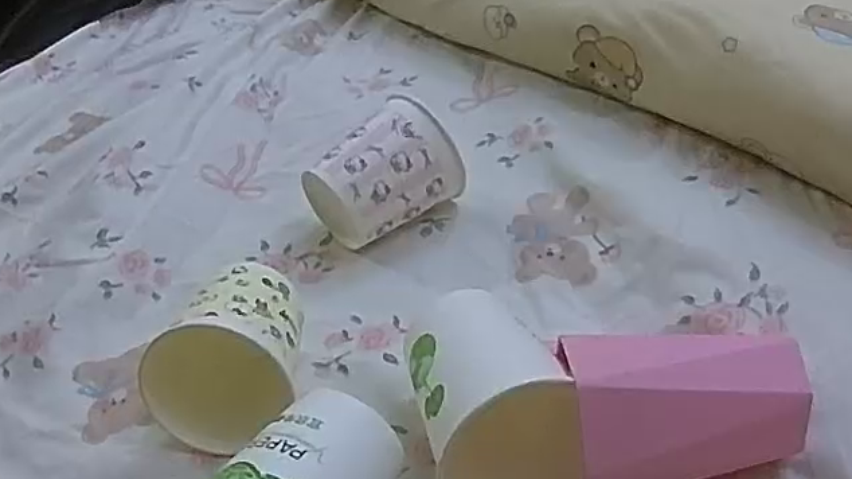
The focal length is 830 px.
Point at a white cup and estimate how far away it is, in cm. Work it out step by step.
Position in the image: (496, 411)
Opposite edges: (423, 425), (572, 381)
Apparent span = sqrt((572 - 423)^2 + (425 - 381)^2) = 155 px
Physical span: about 5.9 cm
Distance = focal length * physical span / apparent span = 830 * 5.9 / 155 = 31.6 cm
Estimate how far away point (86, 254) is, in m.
0.49
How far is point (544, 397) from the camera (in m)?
0.29
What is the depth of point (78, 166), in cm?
56.8
